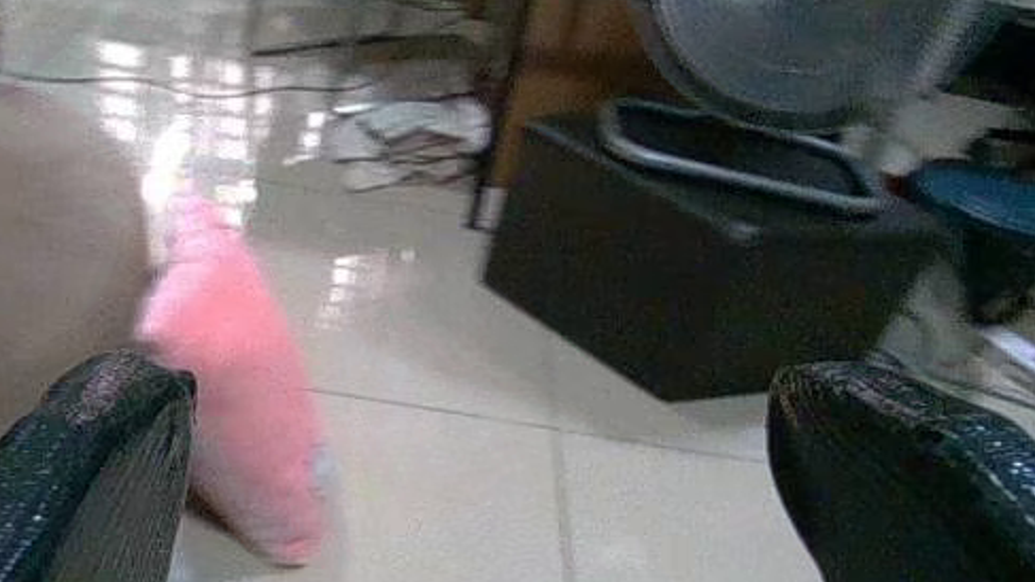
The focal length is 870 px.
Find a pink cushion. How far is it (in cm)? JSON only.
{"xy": [213, 321], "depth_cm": 78.9}
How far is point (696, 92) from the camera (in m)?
1.14
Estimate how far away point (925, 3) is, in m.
1.04
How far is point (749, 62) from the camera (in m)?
1.10
